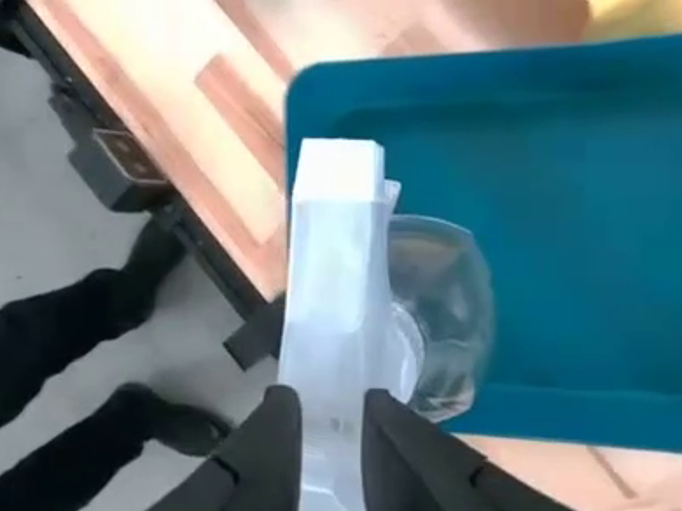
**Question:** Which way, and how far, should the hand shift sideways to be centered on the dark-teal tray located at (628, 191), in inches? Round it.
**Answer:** It's 7 in to the right.

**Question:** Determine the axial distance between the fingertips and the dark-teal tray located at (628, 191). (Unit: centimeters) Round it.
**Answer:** Roughly 22 cm ahead of the tips.

